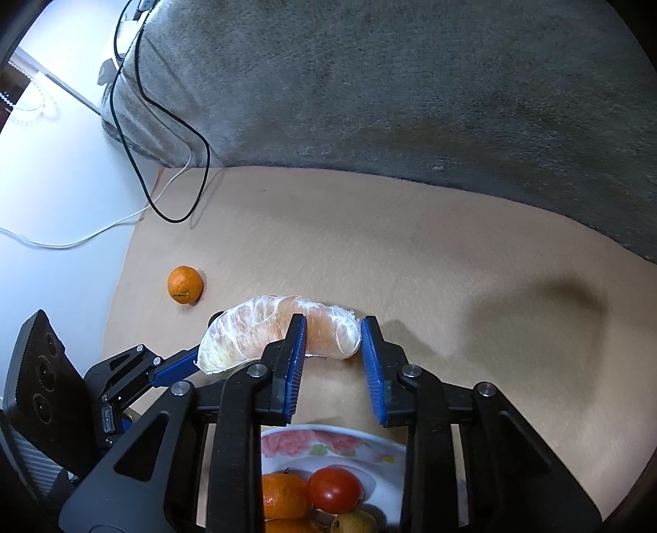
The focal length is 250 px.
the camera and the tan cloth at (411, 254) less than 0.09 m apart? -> Nope.
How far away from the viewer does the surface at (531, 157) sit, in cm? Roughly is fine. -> Approx. 8 cm.
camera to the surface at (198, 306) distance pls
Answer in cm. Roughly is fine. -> Approx. 22 cm.
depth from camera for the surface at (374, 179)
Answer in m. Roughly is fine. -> Approx. 0.18 m.
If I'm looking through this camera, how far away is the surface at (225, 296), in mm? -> Approx. 205 mm.
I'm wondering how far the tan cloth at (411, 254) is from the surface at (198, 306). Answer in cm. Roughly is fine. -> Approx. 20 cm.
